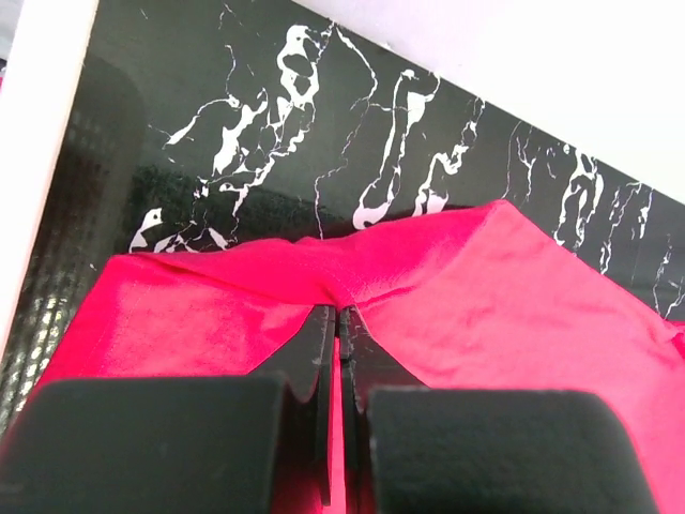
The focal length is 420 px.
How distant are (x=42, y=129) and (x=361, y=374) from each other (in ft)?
0.306

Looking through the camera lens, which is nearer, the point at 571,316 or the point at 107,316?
the point at 107,316

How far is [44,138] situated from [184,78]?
0.124 m

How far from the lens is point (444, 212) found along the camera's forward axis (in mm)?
271

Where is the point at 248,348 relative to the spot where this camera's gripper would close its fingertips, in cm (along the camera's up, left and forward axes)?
(-2.6, 4.8, 6.7)

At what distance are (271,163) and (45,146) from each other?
0.134m

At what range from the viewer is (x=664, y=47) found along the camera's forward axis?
189 mm

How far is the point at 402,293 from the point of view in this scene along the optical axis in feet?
0.859

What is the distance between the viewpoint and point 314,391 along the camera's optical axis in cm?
7.4

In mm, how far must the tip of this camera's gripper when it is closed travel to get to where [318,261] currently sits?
61

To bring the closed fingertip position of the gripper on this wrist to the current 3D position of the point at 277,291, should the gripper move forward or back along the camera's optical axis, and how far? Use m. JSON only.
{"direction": "forward", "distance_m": 0.053}

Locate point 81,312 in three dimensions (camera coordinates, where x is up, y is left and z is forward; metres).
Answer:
(-0.023, 0.121, 0.190)

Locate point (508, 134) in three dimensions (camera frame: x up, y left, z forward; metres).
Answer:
(0.089, -0.115, 0.290)

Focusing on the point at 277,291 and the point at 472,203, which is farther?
the point at 472,203

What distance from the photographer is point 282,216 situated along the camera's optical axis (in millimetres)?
230

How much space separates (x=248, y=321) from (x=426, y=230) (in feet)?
0.391

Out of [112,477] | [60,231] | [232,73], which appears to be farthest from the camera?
[232,73]

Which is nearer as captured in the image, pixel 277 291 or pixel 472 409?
pixel 472 409

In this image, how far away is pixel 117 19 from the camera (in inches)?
7.57

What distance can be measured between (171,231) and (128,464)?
195 mm

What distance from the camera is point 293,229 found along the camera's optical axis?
0.234 metres

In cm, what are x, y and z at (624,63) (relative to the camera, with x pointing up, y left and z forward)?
(9.9, -14.1, 20.7)

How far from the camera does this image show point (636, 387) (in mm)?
362

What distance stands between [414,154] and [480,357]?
5.75 inches

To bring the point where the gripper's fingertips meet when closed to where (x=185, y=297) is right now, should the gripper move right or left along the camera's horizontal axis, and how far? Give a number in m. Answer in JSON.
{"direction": "left", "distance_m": 0.076}

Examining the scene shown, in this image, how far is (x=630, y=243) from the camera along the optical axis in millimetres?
352

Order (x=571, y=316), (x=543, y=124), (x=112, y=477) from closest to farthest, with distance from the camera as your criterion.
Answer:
(x=112, y=477)
(x=543, y=124)
(x=571, y=316)
